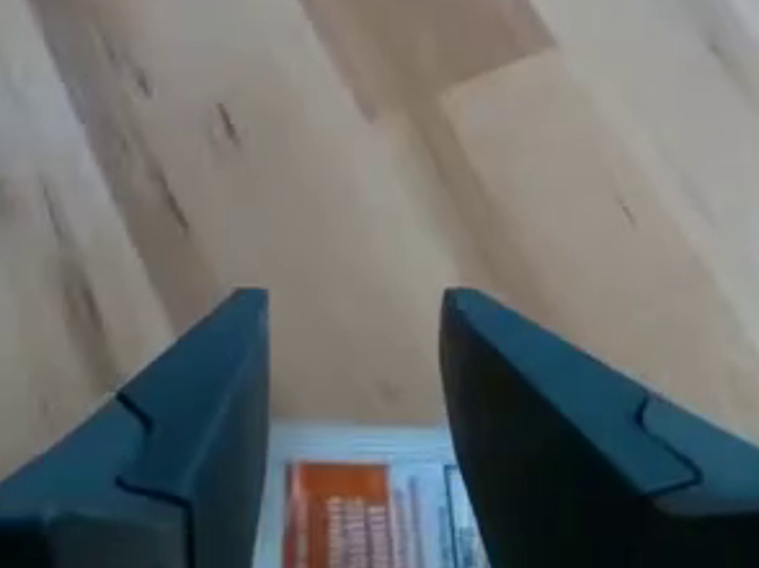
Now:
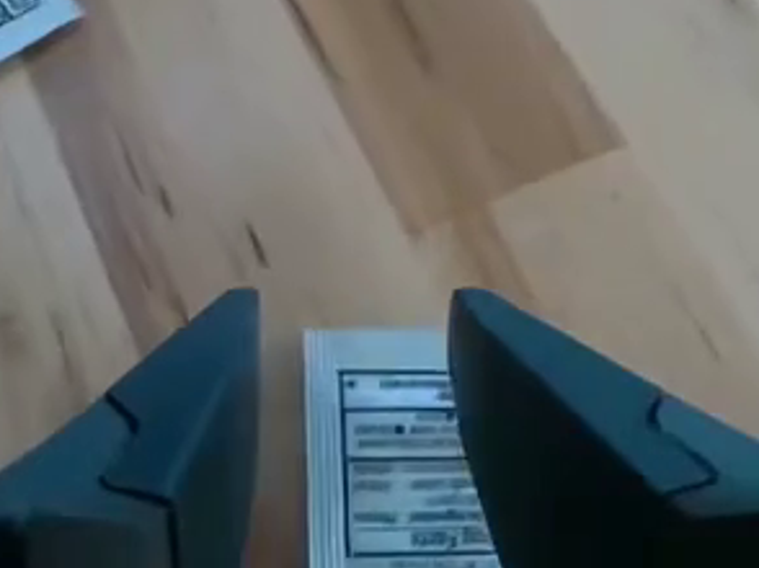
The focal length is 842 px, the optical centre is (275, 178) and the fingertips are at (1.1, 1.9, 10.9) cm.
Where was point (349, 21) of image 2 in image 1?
out of view
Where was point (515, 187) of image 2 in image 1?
[461, 81]
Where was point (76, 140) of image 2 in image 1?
[58, 26]
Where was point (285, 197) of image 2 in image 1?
[254, 85]
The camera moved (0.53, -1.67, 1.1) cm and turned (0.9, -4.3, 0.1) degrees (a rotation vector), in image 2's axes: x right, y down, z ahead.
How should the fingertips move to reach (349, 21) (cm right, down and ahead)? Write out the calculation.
Match in image 1: out of view, so can't triangulate
Depth ≈ 14.5 cm
Right of the camera = (x − centre x) × depth / focal length = (349 − 275) × 14.5 / 842 = 1.3 cm
Down from the camera = (y − centre y) × depth / focal length = (21 − 178) × 14.5 / 842 = -2.7 cm
Offset = (right, down, depth) − fingertips = (1.3, -2.7, 14.5) − (1.1, 1.9, 10.9) = (0.2, -4.6, 3.6) cm
If I closed now, would that point be between the fingertips? no
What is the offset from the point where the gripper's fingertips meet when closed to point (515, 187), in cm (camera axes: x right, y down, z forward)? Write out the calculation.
Match in image 1: (461, 81)
Lens distortion: small
With the camera's turn undone = (461, 81) rotated by (-0.9, 4.3, -0.1) degrees = (528, 92)
Parallax in y = 92 − 187 = -95 px
Pixels from centre = 92 − 178 = -86 px
Depth = (focal length × move down − pixels from centre × move ahead) / parallax = (842 × (-1.67) − (-86) × 1.1) / (-95) = (-1406.14 − (-94.6)) / (-95) = -1311.54 / (-95) = 13.8 cm
Right of the camera = (x − centre x) × depth / focal length = (515 − 275) × 13.8 / 842 = 3.9 cm
Down from the camera = (y − centre y) × depth / focal length = (187 − 178) × 13.8 / 842 = 0.1 cm
Offset = (right, down, depth) − fingertips = (3.9, 0.1, 13.8) − (1.1, 1.9, 10.9) = (2.8, -1.8, 2.9) cm
If I closed now, would that point be between the fingertips? no
